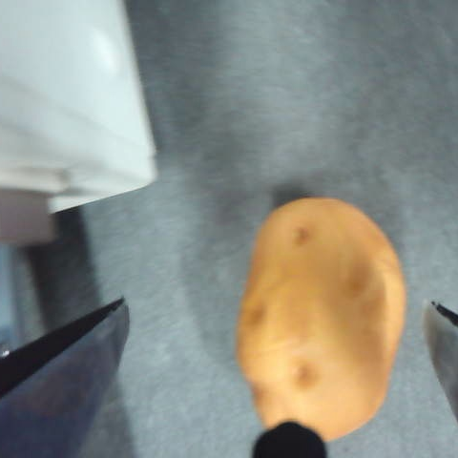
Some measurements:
**gripper to the oven @ <57, 94>: go left or go right?**
left

**Check the wrist cam and decide if the hand goes up or down to aim at the oven @ <57, 94>.**
up

**How far past the fingertips, in the pointing direction, is the oven @ <57, 94>?**
about 1.5cm

